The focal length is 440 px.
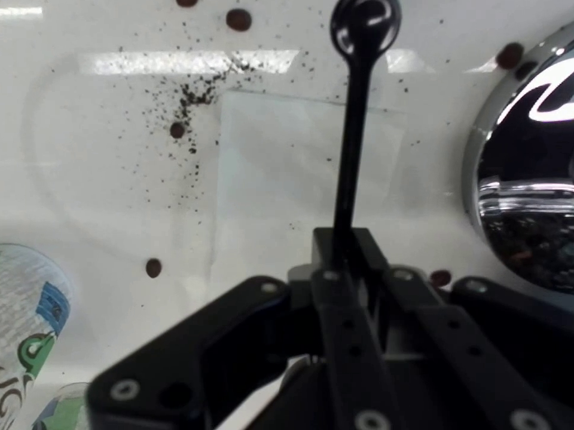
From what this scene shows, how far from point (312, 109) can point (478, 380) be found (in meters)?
0.138

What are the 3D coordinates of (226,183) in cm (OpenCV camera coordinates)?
(-3.0, -1.5, 21.1)

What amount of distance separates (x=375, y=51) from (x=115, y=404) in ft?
0.400

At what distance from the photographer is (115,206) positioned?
8.62 inches

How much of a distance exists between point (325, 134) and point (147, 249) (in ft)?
0.364

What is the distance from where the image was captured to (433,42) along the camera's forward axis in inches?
7.14

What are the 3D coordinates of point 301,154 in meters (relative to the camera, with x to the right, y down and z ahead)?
(0.006, -0.028, 0.203)

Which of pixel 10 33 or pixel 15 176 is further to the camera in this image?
pixel 15 176

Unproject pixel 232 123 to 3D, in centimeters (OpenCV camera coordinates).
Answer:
(-2.5, -4.1, 19.7)

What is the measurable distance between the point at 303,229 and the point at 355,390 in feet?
0.481

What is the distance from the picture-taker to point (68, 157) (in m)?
0.208

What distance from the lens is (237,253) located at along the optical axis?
0.750ft

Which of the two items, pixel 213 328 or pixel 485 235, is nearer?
pixel 213 328

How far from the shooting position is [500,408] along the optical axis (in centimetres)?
7.4

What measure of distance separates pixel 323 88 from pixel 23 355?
0.588 feet

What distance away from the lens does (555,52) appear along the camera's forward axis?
17.2 cm

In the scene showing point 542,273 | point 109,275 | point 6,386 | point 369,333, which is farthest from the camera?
point 109,275

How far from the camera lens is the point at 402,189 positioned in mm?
210

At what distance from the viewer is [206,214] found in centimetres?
21.9

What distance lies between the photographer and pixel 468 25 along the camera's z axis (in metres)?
0.178

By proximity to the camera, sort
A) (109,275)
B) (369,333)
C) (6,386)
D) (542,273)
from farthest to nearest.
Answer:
1. (109,275)
2. (542,273)
3. (6,386)
4. (369,333)

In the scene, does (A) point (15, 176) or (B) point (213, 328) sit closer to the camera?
(B) point (213, 328)

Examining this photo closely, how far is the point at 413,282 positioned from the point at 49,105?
0.576 feet
